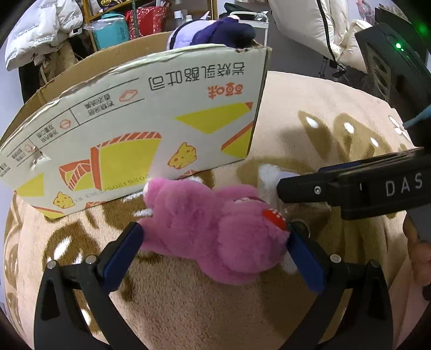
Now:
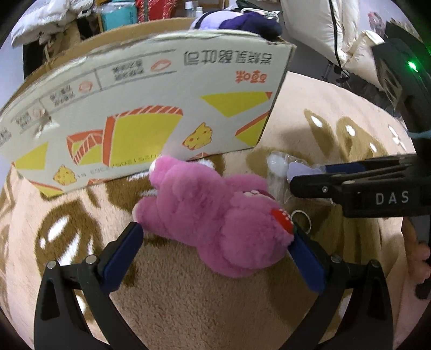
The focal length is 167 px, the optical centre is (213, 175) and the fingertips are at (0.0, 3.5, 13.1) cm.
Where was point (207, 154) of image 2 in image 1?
[195, 171]
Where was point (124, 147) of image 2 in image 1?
[112, 173]
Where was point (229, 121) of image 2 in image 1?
[211, 137]
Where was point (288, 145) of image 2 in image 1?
[282, 151]
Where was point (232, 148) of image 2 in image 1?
[220, 162]
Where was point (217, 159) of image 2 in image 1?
[206, 175]
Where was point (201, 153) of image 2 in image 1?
[189, 171]
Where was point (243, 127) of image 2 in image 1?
[227, 141]
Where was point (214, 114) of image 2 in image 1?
[194, 133]
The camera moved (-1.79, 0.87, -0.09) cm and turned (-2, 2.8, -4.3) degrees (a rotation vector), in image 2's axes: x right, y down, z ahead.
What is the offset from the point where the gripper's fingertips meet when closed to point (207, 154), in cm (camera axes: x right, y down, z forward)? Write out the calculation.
Match in image 1: (195, 171)
Lens distortion: small
Without the rotation = (195, 171) rotated by (2, -2.8, 4.3) degrees = (187, 163)
Shift in x = 187 - 207 = -20 px
Pixels from centre = 187 - 213 = -26 px
Depth = (focal length * move right - pixels from centre * move ahead) / shift = (167 * (-1.79) - (-26) * (-0.09)) / (-20) = (-298.93 - 2.34) / (-20) = -301.27 / (-20) = 15.1 cm
Right of the camera = (x - centre x) * depth / focal length = (207 - 213) * 15.1 / 167 = -0.5 cm
Down from the camera = (y - centre y) * depth / focal length = (154 - 175) * 15.1 / 167 = -1.9 cm
Offset = (right, down, depth) - fingertips = (-0.5, -1.9, 15.1) - (0.0, 3.5, 13.1) = (-0.5, -5.4, 2.0) cm
Between the fingers? no
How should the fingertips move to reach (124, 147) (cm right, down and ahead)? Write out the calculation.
Match in image 1: (112, 173)
Lens distortion: too large to triangulate
Depth ~ 11.1 cm
Right of the camera ~ -6.7 cm
Down from the camera ~ -2.1 cm
Offset = (right, down, depth) - fingertips = (-6.7, -2.1, 11.1) - (0.0, 3.5, 13.1) = (-6.7, -5.6, -2.0) cm
Between the fingers? no
